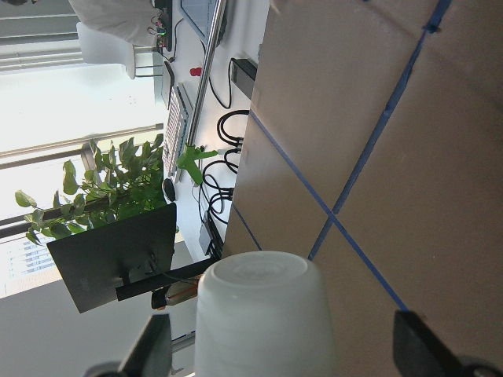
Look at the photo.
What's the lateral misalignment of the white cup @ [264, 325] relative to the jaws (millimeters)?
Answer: 7 millimetres to the left
